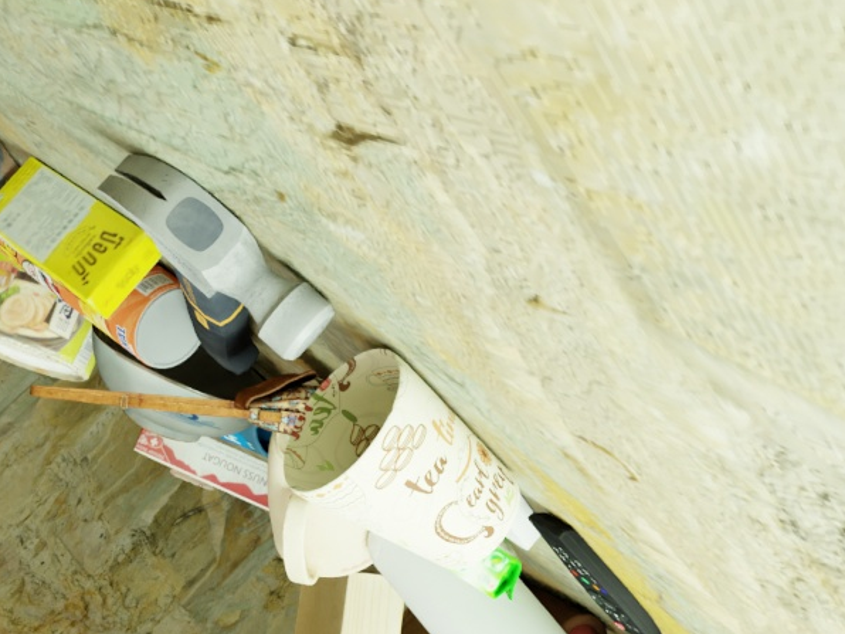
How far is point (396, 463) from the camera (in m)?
0.616
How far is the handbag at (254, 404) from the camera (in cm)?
79.3
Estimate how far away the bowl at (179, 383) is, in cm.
99.4
